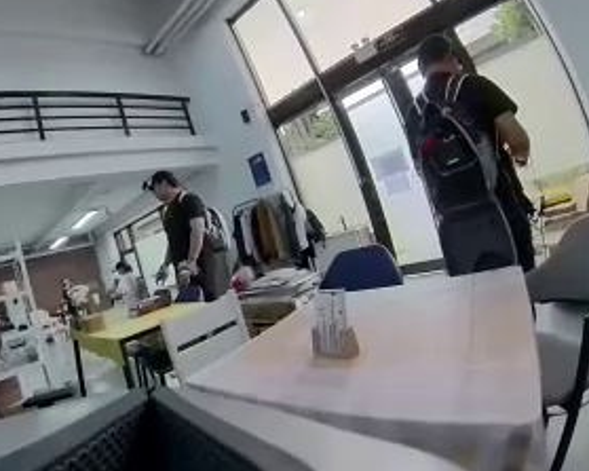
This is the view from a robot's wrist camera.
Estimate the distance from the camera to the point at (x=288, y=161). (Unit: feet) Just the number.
15.9
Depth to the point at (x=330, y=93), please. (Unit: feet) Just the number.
13.9
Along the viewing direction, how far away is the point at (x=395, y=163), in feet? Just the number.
13.5
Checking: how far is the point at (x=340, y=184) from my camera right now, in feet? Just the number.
14.8
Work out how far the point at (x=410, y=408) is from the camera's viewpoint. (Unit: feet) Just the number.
1.5
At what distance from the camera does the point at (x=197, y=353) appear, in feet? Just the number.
3.6
